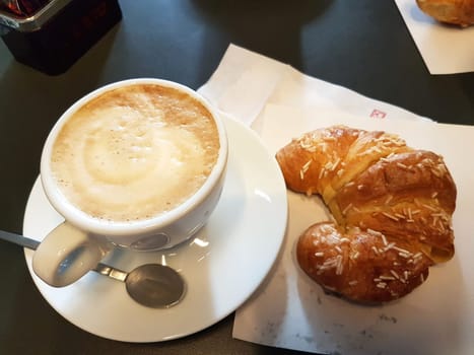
Of the white coffee cup at (140, 230) and the croissant at (371, 211), the shallower in depth is the white coffee cup.
Ranking the surface at (177, 162) and the surface at (95, 25) by depth, the farther comes out as the surface at (95, 25).
Of the white saucer at (196, 261) and the surface at (350, 16), the more remote from the camera is the surface at (350, 16).
From the viewpoint of this photo, the surface at (110, 173) is 35.5cm away.
